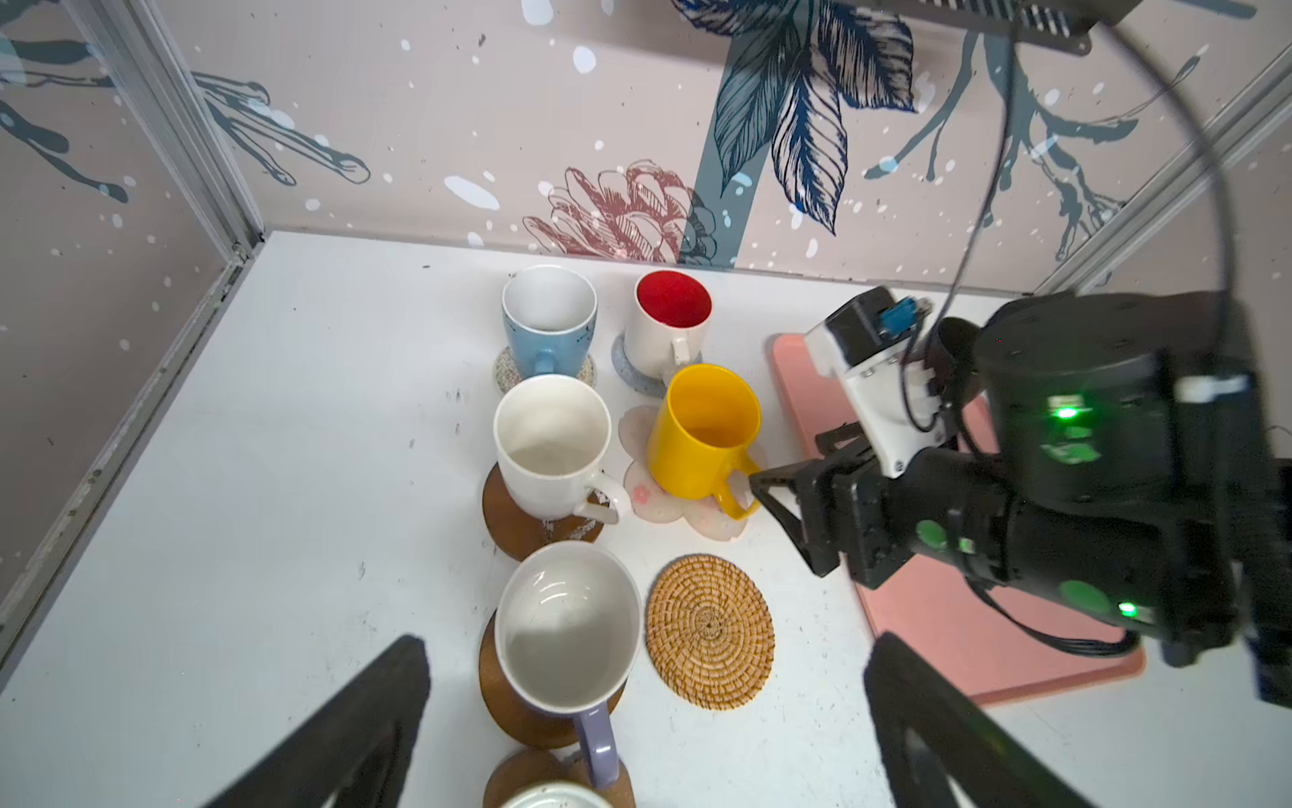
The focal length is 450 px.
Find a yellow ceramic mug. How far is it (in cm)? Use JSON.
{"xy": [710, 416], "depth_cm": 42.6}
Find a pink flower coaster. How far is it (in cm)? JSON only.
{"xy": [657, 506], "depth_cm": 42.2}
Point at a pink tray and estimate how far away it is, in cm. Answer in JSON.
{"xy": [926, 607], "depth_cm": 41.2}
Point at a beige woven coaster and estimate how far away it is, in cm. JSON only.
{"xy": [710, 637], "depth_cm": 36.2}
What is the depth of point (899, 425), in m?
0.251
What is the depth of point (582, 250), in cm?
63.6
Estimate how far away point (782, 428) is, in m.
0.504
